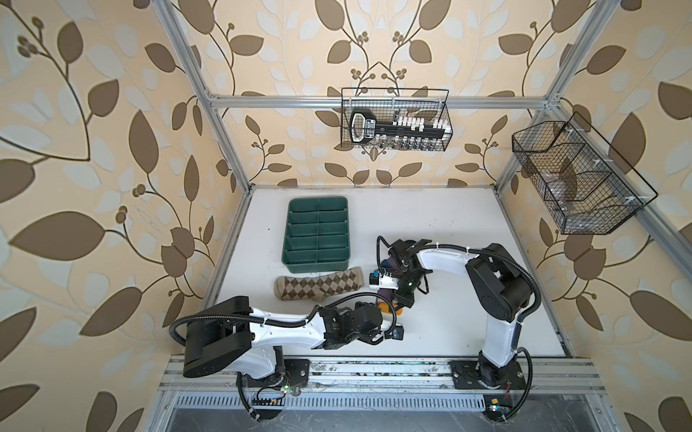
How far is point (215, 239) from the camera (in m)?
1.018
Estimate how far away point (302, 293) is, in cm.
90.1
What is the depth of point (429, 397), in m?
0.717
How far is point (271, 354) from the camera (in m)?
0.637
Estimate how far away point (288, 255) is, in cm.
95.1
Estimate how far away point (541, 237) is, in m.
0.997
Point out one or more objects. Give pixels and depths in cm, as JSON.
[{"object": "green plastic divided tray", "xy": [316, 238], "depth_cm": 97.0}, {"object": "aluminium base rail", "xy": [295, 384], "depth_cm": 73.2}, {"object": "black white tool in basket", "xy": [364, 127], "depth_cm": 85.1}]
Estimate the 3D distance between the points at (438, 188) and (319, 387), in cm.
92.1
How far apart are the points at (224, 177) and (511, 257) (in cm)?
105.2
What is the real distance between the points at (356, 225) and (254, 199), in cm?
48.6
